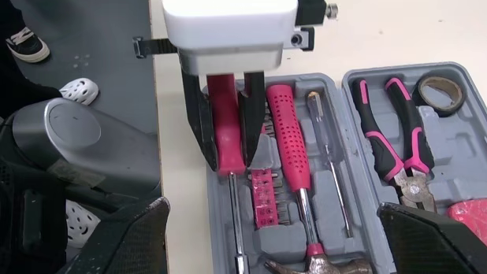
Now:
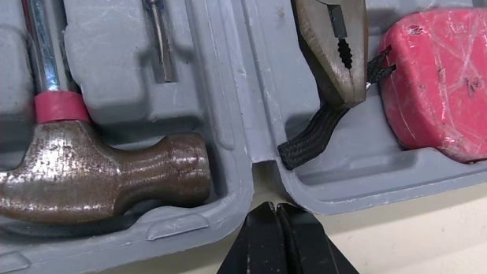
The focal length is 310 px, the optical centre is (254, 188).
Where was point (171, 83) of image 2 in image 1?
[351, 237]
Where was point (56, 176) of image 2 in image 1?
out of view
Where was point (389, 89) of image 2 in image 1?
hidden
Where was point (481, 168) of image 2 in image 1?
out of view
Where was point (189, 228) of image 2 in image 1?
out of view
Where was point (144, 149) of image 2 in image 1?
[346, 265]
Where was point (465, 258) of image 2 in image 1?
out of view
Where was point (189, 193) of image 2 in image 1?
out of view
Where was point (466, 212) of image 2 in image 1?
out of view
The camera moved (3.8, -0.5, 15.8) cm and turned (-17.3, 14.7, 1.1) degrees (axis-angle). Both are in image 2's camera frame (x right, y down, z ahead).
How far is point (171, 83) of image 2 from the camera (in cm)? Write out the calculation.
In image 1: (351, 237)
Lens distortion: small
Corrected for the turn = (351, 237) rotated by (17.3, -14.7, -1.1) degrees = (268, 141)
Parallax in x = 268 - 171 = 97 px
Pixels from centre = 268 - 254 = 14 px
Depth = (focal length * move right - pixels from centre * move ahead) / parallax = (310 * 3.8 - 14 * 15.8) / 97 = (1178 - 221.2) / 97 = 956.8 / 97 = 9.9 cm
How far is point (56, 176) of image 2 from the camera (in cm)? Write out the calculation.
In image 1: out of view, so can't triangulate
Depth by eye: about 7.9 cm
